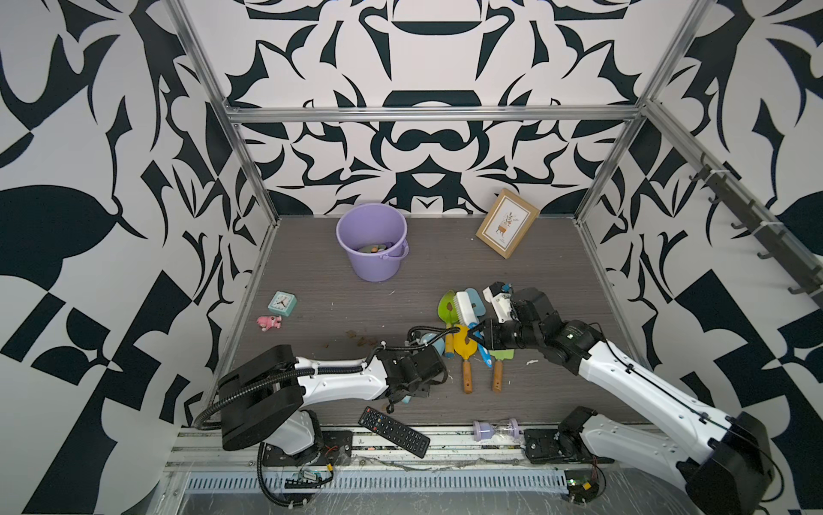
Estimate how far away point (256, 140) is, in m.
1.012
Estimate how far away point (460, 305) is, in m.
0.804
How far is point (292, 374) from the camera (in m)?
0.470
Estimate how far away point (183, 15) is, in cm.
75.0
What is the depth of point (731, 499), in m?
0.398
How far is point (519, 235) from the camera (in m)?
1.055
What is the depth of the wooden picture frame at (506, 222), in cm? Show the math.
Endpoints: (489, 246), (522, 198)
True span ≈ 19.7 cm
Span in pixels = sqrt((522 - 489)^2 + (246 - 198)^2) = 58 px
Focal length ≈ 320 px
Depth = focal length * true span / span in pixels = 320 * 19.7 / 58 = 108.7 cm
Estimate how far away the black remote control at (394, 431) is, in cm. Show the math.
Endpoints: (362, 413), (426, 449)
True span ≈ 17.5 cm
Span in pixels = sqrt((426 - 362)^2 + (449 - 413)^2) = 73 px
Depth = focal length * true span / span in pixels = 320 * 17.5 / 73 = 76.7 cm
